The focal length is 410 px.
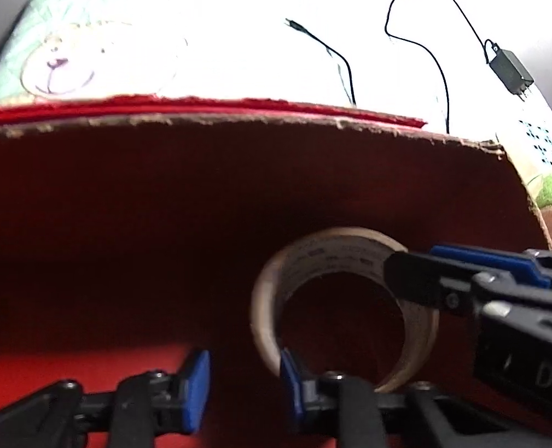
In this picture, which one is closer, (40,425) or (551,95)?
(40,425)

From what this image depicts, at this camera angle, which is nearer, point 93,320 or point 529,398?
point 529,398

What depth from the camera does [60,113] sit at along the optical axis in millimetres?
124

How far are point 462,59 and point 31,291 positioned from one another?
2.008 feet

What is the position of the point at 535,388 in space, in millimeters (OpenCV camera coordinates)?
(57, 34, 70)

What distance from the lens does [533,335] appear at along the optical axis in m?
0.071

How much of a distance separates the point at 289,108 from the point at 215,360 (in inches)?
5.59

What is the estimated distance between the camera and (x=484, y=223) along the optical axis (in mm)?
203

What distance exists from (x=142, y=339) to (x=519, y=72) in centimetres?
61.7

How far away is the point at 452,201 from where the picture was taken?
0.224 metres

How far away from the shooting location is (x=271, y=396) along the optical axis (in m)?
0.214

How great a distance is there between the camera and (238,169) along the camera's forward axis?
0.166 meters

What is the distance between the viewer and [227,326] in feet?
0.757

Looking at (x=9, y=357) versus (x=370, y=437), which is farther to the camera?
(x=9, y=357)

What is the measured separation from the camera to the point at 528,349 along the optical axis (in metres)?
0.072

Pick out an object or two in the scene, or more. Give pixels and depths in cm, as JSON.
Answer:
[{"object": "red cardboard box", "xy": [127, 222], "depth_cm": 18.4}]

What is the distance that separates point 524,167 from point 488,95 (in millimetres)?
153

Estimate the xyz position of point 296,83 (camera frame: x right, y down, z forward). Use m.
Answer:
(0.021, -0.137, 0.380)
